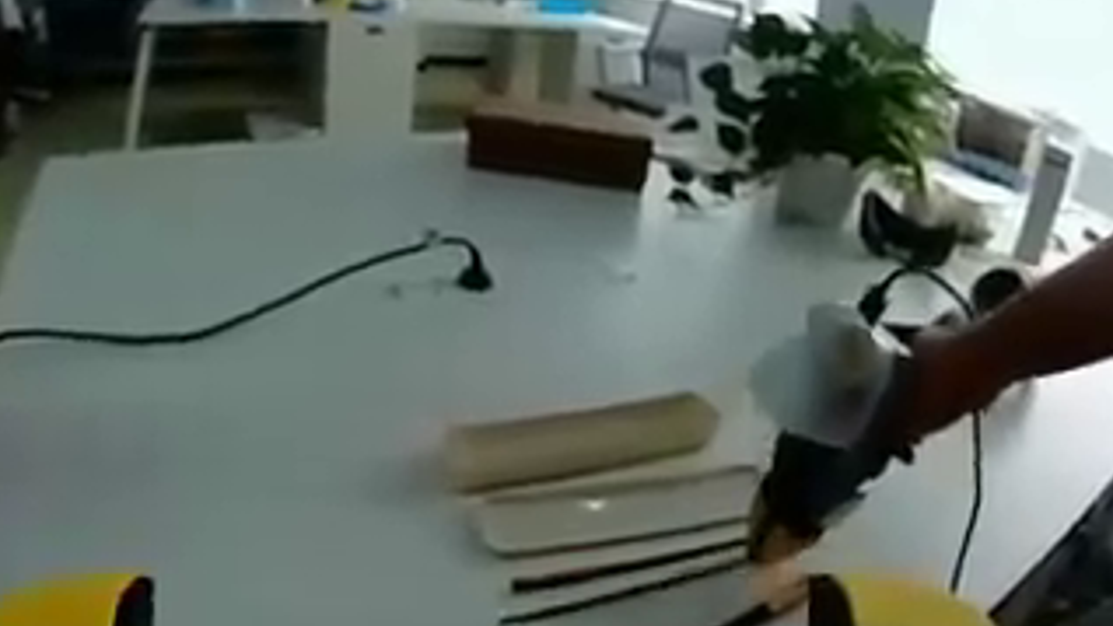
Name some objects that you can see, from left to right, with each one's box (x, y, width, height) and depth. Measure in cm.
brown wooden box: [466, 101, 188, 91], 119.5 cm
green potted plant: [700, 7, 256, 217], 109.9 cm

